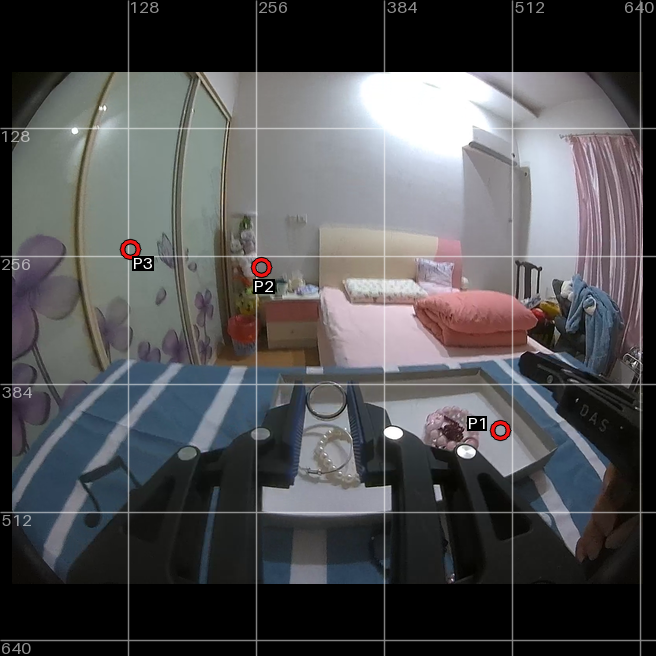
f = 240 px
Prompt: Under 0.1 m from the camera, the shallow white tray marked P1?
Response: Nope

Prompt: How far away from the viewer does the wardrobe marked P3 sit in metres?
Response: 0.78 m

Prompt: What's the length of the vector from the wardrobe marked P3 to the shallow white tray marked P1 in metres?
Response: 1.33 m

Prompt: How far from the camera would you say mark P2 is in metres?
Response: 2.15 m

